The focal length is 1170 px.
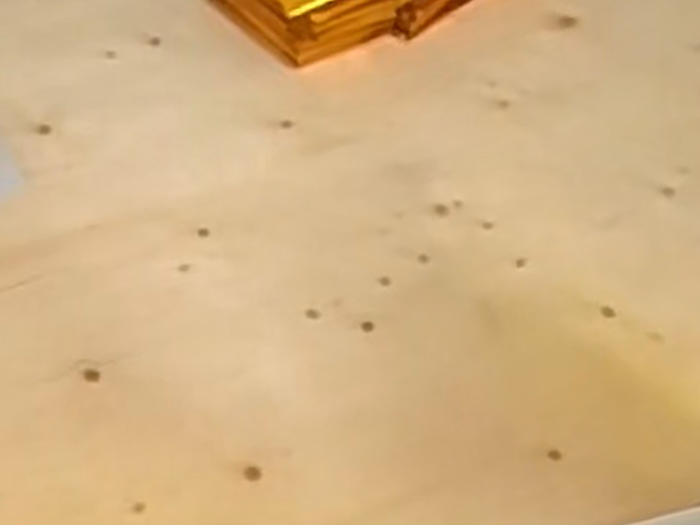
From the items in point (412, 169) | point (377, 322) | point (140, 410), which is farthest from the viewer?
point (412, 169)

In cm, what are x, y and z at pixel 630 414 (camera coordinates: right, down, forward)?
(13.5, 7.4, 58.4)

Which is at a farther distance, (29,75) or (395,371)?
(29,75)

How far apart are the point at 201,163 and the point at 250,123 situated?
4.8cm

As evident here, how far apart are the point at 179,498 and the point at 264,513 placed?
38 millimetres

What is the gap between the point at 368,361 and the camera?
0.580 meters

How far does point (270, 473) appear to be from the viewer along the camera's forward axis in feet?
1.731

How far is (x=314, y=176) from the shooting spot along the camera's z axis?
0.670 metres

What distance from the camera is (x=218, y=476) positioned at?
1.708 ft

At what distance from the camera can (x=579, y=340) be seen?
613 mm

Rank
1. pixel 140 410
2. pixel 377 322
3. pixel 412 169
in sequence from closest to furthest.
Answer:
1. pixel 140 410
2. pixel 377 322
3. pixel 412 169

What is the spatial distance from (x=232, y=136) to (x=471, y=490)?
263 millimetres

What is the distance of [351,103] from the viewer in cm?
72.1

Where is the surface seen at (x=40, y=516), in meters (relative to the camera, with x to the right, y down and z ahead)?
(-0.134, 0.110, 0.493)

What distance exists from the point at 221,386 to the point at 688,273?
0.903 ft

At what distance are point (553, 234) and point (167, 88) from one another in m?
0.245

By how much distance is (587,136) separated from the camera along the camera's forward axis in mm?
740

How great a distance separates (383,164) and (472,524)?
0.243 metres

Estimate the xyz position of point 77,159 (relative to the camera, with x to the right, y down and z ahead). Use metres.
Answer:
(-0.153, -0.058, 0.649)

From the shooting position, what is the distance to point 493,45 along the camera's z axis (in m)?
0.791

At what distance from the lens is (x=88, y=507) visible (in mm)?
499

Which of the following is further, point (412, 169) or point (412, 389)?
point (412, 169)

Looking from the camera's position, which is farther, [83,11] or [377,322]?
[83,11]
